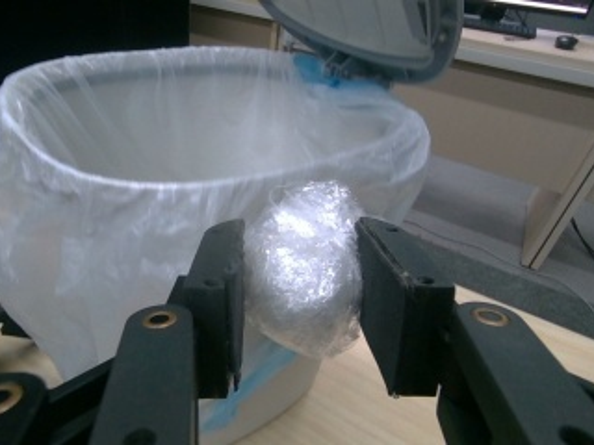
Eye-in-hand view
- Which of the spot at (x=503, y=266) and the spot at (x=171, y=267) is at the greater distance from the camera?
A: the spot at (x=171, y=267)
B: the spot at (x=503, y=266)
- B: the spot at (x=503, y=266)
- Is the spot at (x=47, y=295) farther from the camera than the spot at (x=585, y=89), or is it the other way around?
A: the spot at (x=585, y=89)
B: the spot at (x=47, y=295)
- A: the spot at (x=585, y=89)
- Given the spot at (x=500, y=91) and the spot at (x=385, y=58), return the one farther from the camera.
A: the spot at (x=500, y=91)
B: the spot at (x=385, y=58)
- A: the spot at (x=500, y=91)
- In the actual world, the spot at (x=500, y=91) is how far from the spot at (x=47, y=295)?
A: 5 feet
B: 22 feet
C: 47 feet
D: 10 feet
- A: 5 feet
- What is the distance between the spot at (x=385, y=58) and the spot at (x=503, y=266), measured point to point?
A: 5 feet
B: 10 feet
- A: 5 feet
